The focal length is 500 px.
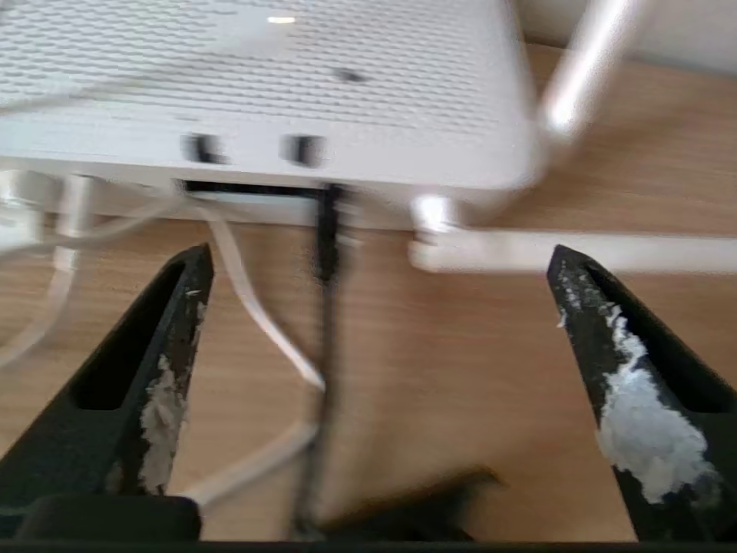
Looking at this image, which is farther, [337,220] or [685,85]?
[685,85]

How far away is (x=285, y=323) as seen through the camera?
16.8cm

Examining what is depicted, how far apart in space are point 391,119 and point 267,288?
0.070m

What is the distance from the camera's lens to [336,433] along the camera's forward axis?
15.9 centimetres

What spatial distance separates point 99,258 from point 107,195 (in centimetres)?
2.1

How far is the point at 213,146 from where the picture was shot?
14.7cm

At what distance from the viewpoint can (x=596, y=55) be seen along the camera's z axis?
167mm

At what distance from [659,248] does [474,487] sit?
0.130 metres

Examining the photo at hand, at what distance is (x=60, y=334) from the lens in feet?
0.488

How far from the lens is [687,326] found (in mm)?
206

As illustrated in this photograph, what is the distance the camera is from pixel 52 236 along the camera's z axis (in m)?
0.158

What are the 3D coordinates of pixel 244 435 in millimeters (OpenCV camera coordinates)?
(-39, 50, 152)

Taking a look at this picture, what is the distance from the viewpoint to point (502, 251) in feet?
0.550

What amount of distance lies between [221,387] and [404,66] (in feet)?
0.408

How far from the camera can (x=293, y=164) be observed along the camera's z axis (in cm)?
15.2

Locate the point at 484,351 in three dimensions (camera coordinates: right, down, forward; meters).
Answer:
(0.041, 0.027, 0.182)

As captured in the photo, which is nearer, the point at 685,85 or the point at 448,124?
the point at 448,124

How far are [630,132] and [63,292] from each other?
0.815 feet

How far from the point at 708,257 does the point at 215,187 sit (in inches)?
8.10

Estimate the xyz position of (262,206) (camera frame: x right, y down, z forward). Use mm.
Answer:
(-37, -24, 172)
